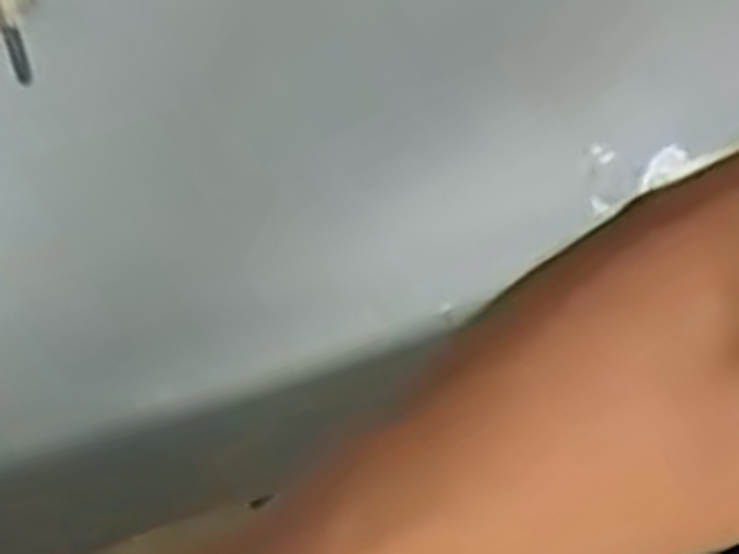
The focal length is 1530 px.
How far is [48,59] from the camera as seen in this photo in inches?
20.16

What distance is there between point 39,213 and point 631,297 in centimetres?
30.3

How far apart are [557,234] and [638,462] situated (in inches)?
12.95

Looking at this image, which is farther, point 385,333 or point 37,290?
point 385,333

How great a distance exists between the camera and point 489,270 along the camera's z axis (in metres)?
0.661

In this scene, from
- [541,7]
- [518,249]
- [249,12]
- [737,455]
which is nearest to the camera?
[737,455]

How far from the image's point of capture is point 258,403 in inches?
25.95

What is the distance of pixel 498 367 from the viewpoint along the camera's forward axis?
0.349 meters

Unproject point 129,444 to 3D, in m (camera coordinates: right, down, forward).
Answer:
(-0.102, 0.071, 0.647)

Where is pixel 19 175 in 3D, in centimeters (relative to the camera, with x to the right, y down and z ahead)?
(-12.6, -3.6, 55.3)

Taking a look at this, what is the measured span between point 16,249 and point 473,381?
0.908 ft

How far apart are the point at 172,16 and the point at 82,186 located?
84mm

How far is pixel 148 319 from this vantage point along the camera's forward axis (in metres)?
0.620

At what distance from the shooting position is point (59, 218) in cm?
57.4

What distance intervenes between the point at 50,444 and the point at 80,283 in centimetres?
7.8

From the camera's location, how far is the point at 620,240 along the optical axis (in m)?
0.338

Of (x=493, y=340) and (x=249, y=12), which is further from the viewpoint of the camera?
(x=249, y=12)

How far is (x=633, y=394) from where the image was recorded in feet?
1.090

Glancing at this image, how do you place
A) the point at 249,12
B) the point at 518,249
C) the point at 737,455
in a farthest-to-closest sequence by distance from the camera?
the point at 518,249 → the point at 249,12 → the point at 737,455

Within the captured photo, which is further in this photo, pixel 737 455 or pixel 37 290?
pixel 37 290

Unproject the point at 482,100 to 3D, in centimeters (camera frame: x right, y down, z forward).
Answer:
(4.5, -6.9, 60.7)

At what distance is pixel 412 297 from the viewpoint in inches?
25.87
